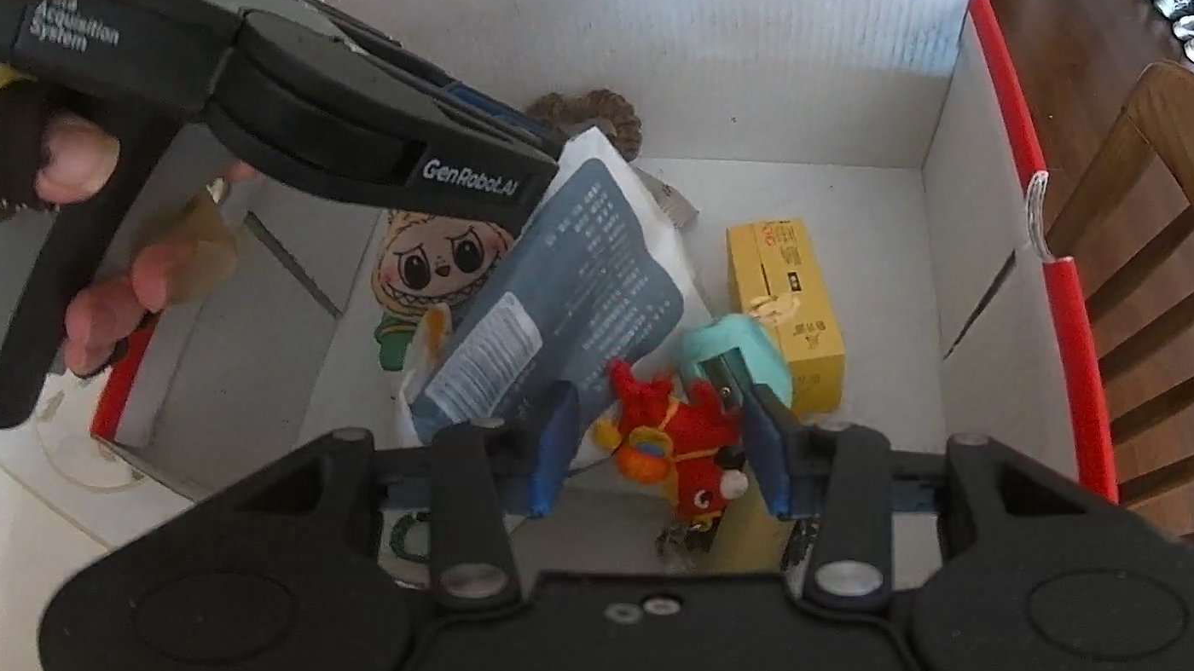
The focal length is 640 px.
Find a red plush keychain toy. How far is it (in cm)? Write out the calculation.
Position in the image: (669, 442)
Edges: (634, 480), (712, 385)
Apparent span = sqrt((712 - 634)^2 + (480 - 385)^2) = 123 px
Real span: about 3.5 cm
Depth = focal length * real span / apparent span = 640 * 3.5 / 123 = 18.2 cm
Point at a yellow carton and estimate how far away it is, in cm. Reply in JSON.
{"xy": [773, 262], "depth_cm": 22.6}
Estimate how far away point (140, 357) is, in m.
0.15
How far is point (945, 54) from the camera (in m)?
0.23
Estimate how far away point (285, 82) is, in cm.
8.8
